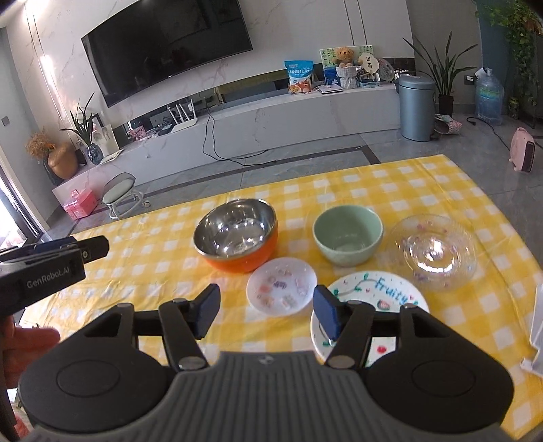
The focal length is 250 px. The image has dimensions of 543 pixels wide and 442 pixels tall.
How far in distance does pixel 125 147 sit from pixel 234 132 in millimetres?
963

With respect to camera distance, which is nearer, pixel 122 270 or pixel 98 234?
pixel 122 270

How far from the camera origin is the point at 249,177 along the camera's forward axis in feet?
4.649

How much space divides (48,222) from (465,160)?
3.479 meters

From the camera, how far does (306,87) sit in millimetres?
1491

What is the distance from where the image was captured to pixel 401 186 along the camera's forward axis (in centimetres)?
43.7

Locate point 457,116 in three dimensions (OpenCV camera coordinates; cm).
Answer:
(153.5, -90.2, 146.9)

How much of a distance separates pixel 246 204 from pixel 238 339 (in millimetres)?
203

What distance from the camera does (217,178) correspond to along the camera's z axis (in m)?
1.514

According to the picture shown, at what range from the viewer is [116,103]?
1590 mm

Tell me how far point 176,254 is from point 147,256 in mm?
74

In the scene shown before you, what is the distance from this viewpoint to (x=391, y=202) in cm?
41.4

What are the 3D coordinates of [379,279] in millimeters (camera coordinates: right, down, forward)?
(143, 64, 299)

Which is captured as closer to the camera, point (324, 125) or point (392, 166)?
point (392, 166)

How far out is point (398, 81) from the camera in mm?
1201

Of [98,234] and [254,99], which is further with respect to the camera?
[254,99]

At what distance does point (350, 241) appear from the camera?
1.180 ft

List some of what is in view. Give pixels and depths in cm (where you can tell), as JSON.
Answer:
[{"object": "clear glass plate", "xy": [433, 251]}, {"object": "steel-lined orange bowl", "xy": [238, 234], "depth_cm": 38.7}, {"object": "painted plate", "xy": [370, 299]}, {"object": "green bowl", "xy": [347, 234], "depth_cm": 36.3}, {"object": "small translucent plate", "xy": [281, 287], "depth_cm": 34.0}]
